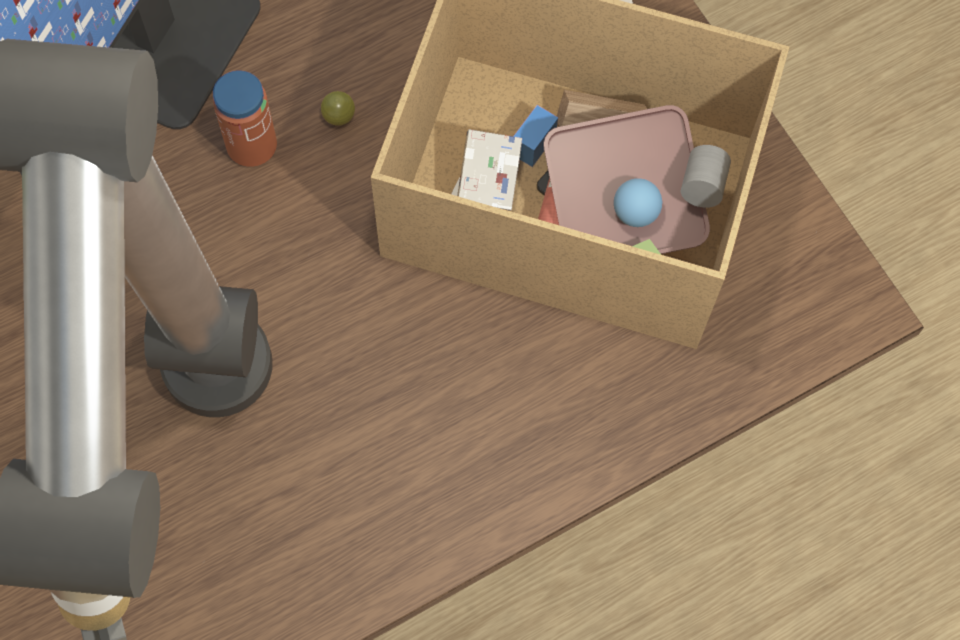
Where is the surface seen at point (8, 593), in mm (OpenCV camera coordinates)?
(-533, 309, 1828)

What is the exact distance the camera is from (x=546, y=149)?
1.911 metres

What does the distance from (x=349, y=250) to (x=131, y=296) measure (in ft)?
0.883

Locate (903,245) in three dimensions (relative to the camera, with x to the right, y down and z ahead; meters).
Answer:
(0.783, -0.138, 2.993)

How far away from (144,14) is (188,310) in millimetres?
534

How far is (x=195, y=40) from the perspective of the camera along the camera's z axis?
2073 millimetres

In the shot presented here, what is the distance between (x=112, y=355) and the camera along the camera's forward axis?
122.6 cm

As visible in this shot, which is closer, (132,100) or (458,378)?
(132,100)

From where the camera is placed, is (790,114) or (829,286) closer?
(829,286)

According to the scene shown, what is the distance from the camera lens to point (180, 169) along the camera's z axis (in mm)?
2019

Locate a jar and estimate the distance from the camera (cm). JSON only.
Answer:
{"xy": [244, 118], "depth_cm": 190.6}

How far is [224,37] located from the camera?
6.809 ft

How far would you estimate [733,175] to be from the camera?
6.629 feet

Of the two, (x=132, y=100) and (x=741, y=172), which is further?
(x=741, y=172)

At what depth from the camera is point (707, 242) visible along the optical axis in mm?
1988

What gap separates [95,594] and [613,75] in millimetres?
1000

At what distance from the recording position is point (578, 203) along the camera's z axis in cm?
191.7

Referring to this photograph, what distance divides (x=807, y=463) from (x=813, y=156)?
0.603m
